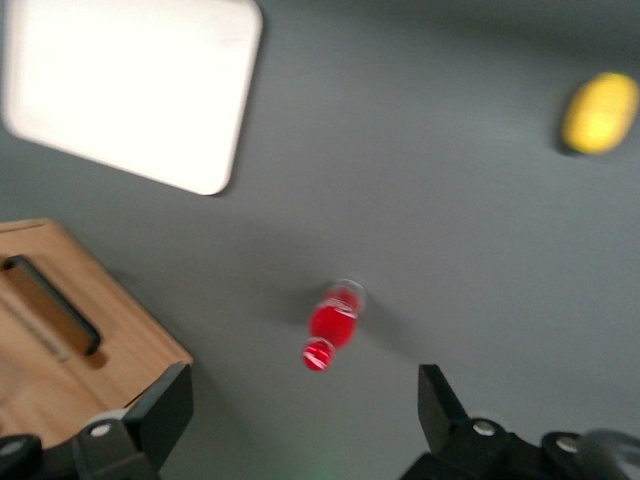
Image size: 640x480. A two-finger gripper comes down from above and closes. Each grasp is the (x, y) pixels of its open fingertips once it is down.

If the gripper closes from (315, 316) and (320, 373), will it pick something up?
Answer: Yes

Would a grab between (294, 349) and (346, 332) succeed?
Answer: Yes

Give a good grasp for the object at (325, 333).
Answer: [[297, 323], [349, 362]]

